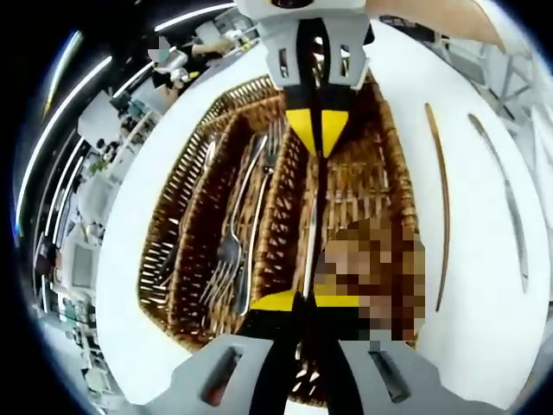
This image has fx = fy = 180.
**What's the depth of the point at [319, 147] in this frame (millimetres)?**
About 156 mm.

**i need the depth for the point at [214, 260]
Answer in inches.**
The depth is 6.3 in.

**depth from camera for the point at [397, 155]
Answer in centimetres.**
Maybe 9.4 cm.

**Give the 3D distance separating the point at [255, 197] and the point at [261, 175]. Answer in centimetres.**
Somewhere around 2.6 cm.

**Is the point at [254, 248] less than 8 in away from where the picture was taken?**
yes

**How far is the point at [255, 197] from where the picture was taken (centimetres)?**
Depth: 17.5 cm.

